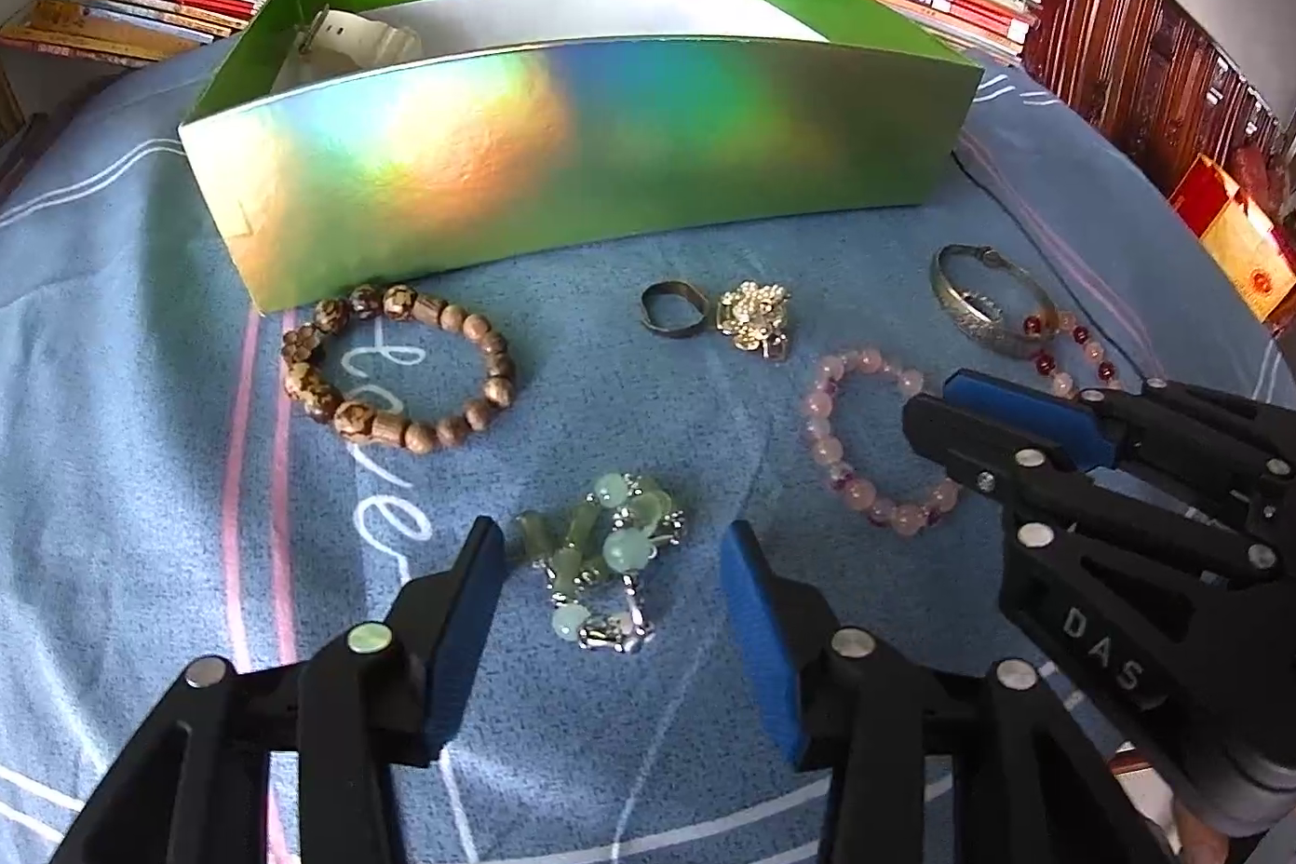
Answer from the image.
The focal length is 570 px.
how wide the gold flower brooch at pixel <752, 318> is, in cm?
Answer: I'd say 2.1 cm.
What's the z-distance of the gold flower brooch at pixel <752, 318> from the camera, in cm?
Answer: Somewhere near 16.0 cm.
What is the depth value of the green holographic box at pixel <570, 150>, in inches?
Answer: 6.0 in, roughly.
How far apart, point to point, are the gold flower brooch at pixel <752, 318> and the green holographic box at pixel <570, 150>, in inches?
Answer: Close to 2.8 in.
